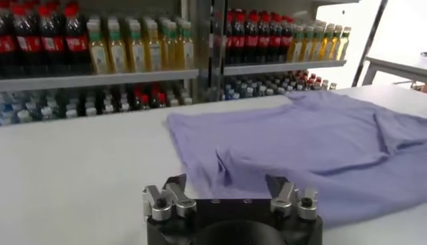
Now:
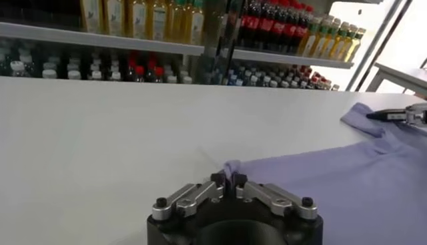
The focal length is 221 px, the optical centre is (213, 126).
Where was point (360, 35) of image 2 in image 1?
[347, 33]
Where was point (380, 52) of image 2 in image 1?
[370, 46]
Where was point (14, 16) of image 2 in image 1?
[41, 73]
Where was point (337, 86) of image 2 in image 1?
[335, 84]
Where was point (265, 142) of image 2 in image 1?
[233, 143]
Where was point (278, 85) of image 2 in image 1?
[274, 92]
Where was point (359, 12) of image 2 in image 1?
[343, 12]
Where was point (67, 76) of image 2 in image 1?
[85, 113]
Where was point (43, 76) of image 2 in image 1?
[66, 116]
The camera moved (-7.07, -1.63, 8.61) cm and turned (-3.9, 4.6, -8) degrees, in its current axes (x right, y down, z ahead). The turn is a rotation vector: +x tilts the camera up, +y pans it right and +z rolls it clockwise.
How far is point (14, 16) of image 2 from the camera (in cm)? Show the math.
Same point in image 1: (41, 73)
Lens distortion: small
With the camera's turn undone = (41, 73) rotated by (3.9, -4.6, 8) degrees = (17, 25)
Disparity in y = 25 − 16 = 9 px, too small to triangulate
Depth ≈ 64.5 cm
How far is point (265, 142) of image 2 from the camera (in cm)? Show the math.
Same point in image 1: (233, 143)
Lens distortion: small
With the camera's turn undone = (233, 143) rotated by (3.9, -4.6, 8) degrees = (214, 129)
Disparity in x = 214 − 265 = -51 px
Pixels from centre = 214 − 213 = 1 px
Depth = (focal length × move right − pixels from centre × move ahead) / disparity = (221 × (-7.07) − 1 × 8.61) / (-51) = (-1562.47 − 8.61) / (-51) = -1571.08 / (-51) = 30.8 cm
